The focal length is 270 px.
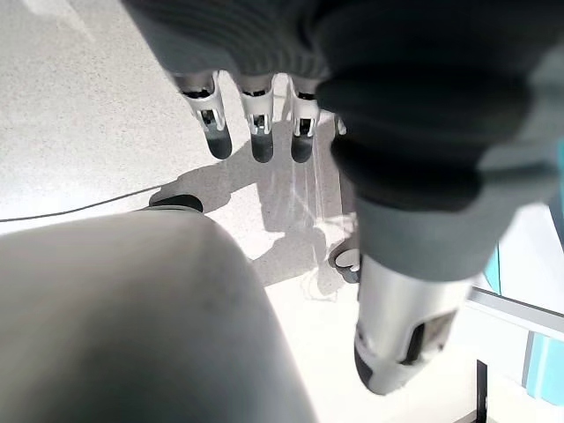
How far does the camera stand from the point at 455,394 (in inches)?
41.13

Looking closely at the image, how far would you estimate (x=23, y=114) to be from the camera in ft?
1.692

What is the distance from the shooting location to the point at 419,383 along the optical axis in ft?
3.143

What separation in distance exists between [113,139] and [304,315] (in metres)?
0.627

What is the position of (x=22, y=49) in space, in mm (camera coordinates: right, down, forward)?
(-475, -338, 504)

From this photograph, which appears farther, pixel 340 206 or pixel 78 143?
pixel 340 206

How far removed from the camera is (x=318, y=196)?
0.737m

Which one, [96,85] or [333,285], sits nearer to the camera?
[96,85]

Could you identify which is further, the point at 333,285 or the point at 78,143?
the point at 333,285

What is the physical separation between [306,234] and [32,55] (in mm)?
676

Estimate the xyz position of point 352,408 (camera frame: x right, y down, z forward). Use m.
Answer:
(0.236, 0.553, 0.853)

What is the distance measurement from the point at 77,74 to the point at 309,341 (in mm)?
823

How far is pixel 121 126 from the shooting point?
0.574 m

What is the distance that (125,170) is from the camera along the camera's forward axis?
0.584 m

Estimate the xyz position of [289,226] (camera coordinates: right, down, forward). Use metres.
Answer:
(0.031, -0.017, 0.719)

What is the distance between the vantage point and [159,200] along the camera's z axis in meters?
0.615

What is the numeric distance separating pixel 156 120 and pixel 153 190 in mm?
153

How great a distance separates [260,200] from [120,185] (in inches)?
12.25

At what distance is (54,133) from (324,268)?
2.243 feet

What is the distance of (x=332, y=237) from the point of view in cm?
76.6

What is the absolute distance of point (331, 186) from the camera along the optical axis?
748 millimetres
